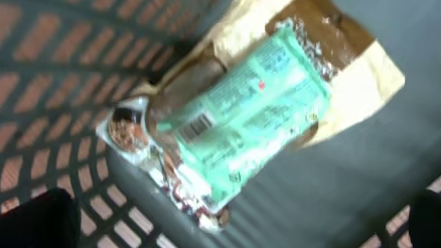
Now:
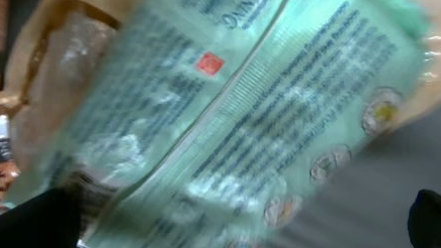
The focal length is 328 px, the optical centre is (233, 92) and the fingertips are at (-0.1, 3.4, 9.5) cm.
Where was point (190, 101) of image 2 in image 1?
[254, 95]
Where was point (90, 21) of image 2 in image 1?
[220, 63]
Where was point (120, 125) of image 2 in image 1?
[228, 98]
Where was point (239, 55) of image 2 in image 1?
[273, 84]
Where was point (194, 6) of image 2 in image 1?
[262, 66]
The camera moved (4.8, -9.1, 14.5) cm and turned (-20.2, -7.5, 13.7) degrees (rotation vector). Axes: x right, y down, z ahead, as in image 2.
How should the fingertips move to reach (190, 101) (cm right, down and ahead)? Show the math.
Match in image 1: (254, 95)
Lens distortion: small
Corrected for the turn = (254, 95) rotated by (20.2, 7.5, -13.7) degrees = (286, -36)
Shift in y = -36 − 101 = -137 px
Pixels from centre = -36 − 92 = -128 px
Depth = (focal length × move down − pixels from centre × move ahead) / shift = (328 × (-9.1) − (-128) × 14.5) / (-137) = (-2984.8 − (-1856)) / (-137) = -1128.8 / (-137) = 8.2 cm
Right of the camera = (x − centre x) × depth / focal length = (190 − 233) × 8.2 / 328 = -1.1 cm
Down from the camera = (y − centre y) × depth / focal length = (101 − 92) × 8.2 / 328 = 0.2 cm
Offset = (right, down, depth) − fingertips = (-1.1, 0.2, 8.2) − (-0.1, 3.4, 9.5) = (-1.0, -3.2, -1.3) cm
Between the fingers? no
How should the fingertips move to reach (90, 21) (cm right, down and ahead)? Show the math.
Match in image 1: (220, 63)
Lens distortion: small
Corrected for the turn = (220, 63) rotated by (20.2, 7.5, -13.7) degrees = (242, -63)
Shift in x = 242 − 90 = 152 px
Pixels from centre = 242 − 233 = 9 px
Depth = (focal length × move right − pixels from centre × move ahead) / shift = (328 × 4.8 − 9 × 14.5) / 152 = (1574.4 − 130.5) / 152 = 1443.9 / 152 = 9.5 cm
Right of the camera = (x − centre x) × depth / focal length = (90 − 233) × 9.5 / 328 = -4.1 cm
Down from the camera = (y − centre y) × depth / focal length = (21 − 92) × 9.5 / 328 = -2.1 cm
Offset = (right, down, depth) − fingertips = (-4.1, -2.1, 9.5) − (-0.1, 3.4, 9.5) = (-4.0, -5.5, 0.0) cm
Between the fingers? no
